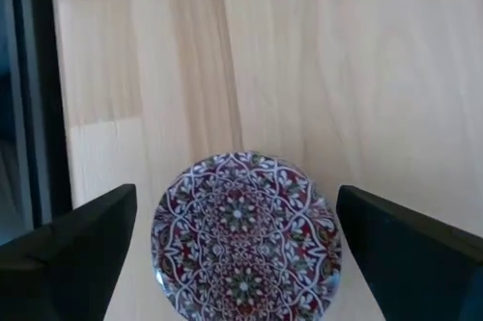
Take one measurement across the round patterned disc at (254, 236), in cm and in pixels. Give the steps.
True size ≈ 5.8 cm
Endpoints: (151, 236), (340, 236)
Apparent size = 340 - 151 = 189 px
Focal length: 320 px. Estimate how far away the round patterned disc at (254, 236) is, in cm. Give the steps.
Distance = focal length × true size / apparent size = 320 × 5.8 / 189 = 9.8 cm
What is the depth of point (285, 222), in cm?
9.5
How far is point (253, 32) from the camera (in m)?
0.135
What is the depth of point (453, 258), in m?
0.063
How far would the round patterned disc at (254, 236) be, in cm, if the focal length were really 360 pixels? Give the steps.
Distance = focal length × true size / apparent size = 360 × 5.8 / 189 = 11.0 cm
